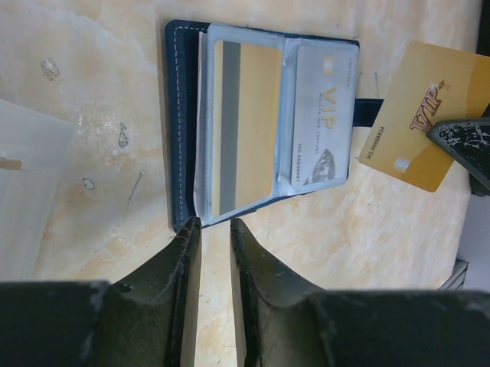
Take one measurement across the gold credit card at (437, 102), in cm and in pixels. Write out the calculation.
True size ≈ 8.3 cm
Endpoints: (402, 180), (462, 51)
Size in the image = √((462 − 402)² + (180 − 51)²) = 142 px
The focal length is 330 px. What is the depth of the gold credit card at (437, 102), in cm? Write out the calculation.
Depth = focal length × true size ÷ size in the image = 330 × 8.3 ÷ 142 = 19.3 cm
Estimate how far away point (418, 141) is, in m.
0.213
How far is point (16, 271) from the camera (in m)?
0.130
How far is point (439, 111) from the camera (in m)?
0.203
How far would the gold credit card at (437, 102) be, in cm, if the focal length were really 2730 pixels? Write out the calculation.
Depth = focal length × true size ÷ size in the image = 2730 × 8.3 ÷ 142 = 159.6 cm
